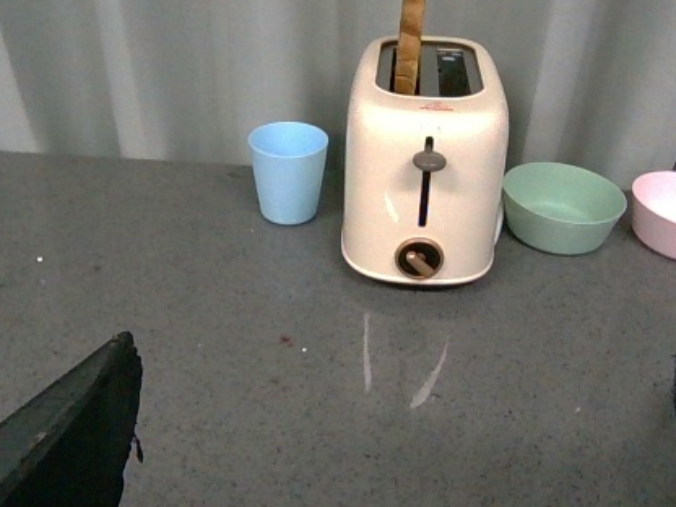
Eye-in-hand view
point 658,116 observed depth: 66 centimetres
distance point 658,116 to point 155,413: 56 centimetres
point 33,488 depth value: 7 centimetres
estimated depth of point 663,259: 62 centimetres
point 418,291-point 186,488 closer to camera: point 186,488
viewer distance to point 155,413: 45 centimetres
point 621,480 z distance from camera: 41 centimetres
